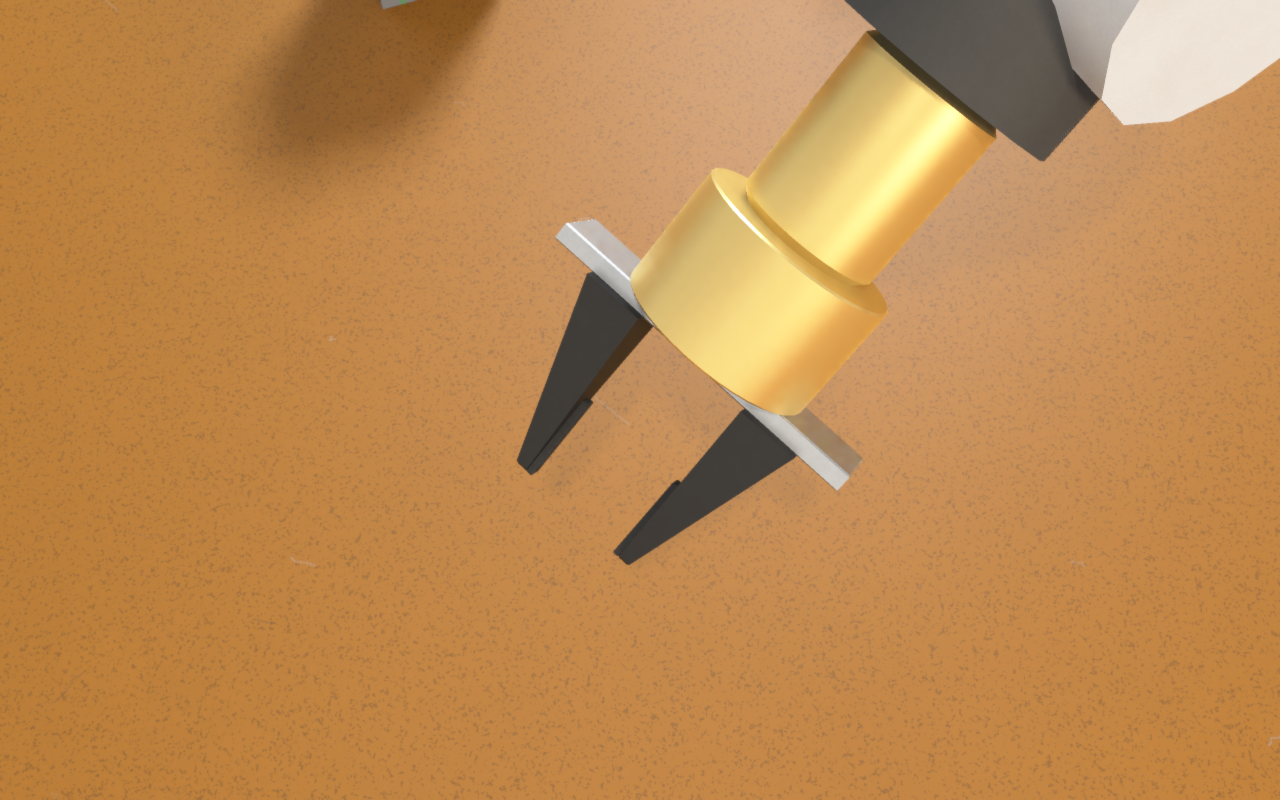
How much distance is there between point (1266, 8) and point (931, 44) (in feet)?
0.26

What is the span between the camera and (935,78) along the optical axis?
1.028 feet

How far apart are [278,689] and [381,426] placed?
0.412ft

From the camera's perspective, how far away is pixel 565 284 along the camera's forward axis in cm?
64.1

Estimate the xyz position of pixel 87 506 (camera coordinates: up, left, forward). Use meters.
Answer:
(-0.047, 0.244, 0.588)

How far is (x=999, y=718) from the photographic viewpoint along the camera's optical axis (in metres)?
0.54

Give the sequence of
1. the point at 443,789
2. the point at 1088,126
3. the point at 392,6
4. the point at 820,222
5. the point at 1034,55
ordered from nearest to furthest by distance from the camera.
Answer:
1. the point at 1034,55
2. the point at 820,222
3. the point at 443,789
4. the point at 1088,126
5. the point at 392,6

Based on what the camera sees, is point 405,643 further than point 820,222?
Yes

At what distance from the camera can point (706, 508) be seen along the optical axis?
1.243 feet

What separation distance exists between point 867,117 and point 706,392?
288 mm

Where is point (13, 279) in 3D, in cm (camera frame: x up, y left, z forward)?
(5.9, 30.5, 64.7)

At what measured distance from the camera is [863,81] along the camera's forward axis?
33.4cm

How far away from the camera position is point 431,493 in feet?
1.93

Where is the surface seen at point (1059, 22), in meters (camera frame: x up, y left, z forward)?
(0.087, -0.096, 0.306)

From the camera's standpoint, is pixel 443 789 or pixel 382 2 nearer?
pixel 443 789

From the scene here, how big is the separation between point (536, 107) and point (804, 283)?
1.278 ft

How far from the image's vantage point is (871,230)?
342 mm

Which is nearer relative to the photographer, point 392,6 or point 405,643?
point 405,643

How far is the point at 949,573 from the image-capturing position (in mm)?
568

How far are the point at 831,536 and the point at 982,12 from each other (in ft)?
1.01

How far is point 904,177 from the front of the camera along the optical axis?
335 mm

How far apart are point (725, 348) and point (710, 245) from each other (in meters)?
0.03

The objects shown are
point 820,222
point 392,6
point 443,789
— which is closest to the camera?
point 820,222
